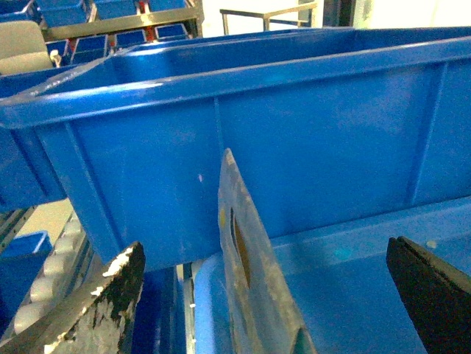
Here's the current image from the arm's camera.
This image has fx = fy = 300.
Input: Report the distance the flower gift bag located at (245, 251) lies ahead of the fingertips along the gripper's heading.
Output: 1.3 cm.
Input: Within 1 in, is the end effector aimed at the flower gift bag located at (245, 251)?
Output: Yes.
